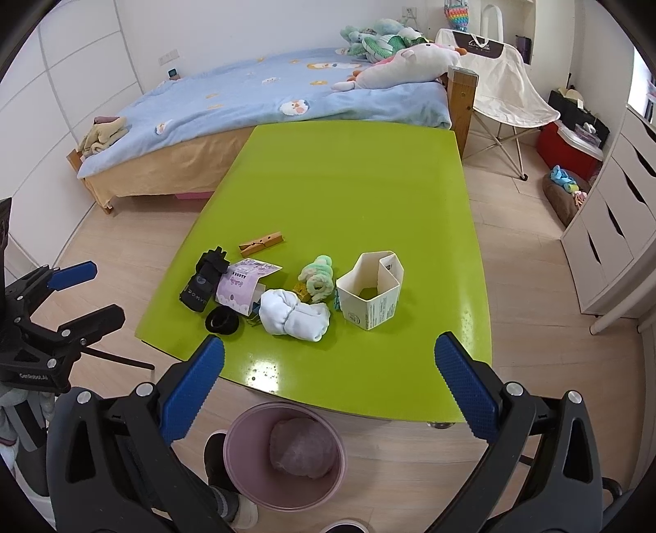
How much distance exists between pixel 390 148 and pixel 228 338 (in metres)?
0.436

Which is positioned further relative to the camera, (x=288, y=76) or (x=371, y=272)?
(x=288, y=76)

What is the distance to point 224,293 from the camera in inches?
11.18

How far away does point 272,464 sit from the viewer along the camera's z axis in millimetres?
433

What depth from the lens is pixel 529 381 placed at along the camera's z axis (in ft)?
1.590

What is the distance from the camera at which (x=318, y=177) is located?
16.39 inches

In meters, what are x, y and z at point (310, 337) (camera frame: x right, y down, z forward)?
(-0.016, 0.067, 0.231)

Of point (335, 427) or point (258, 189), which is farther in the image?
point (335, 427)

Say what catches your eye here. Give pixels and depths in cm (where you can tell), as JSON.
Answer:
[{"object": "matt paper carton", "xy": [371, 291]}, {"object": "matt wooden peg", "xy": [263, 245], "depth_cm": 32.9}, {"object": "pink bin", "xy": [242, 472], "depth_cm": 32.5}, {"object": "fuzzy black hair ring", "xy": [222, 322]}]

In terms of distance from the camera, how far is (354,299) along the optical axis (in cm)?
22.0

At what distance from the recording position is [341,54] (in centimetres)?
108.3

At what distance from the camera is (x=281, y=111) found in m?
0.575

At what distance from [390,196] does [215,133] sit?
23.51 inches

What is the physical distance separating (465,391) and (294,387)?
19.1 cm

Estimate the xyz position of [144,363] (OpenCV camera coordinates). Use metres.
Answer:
(-0.584, 0.311, 0.603)

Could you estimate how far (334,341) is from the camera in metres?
0.253

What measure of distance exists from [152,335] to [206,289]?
115mm

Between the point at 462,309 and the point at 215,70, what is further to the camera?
the point at 215,70
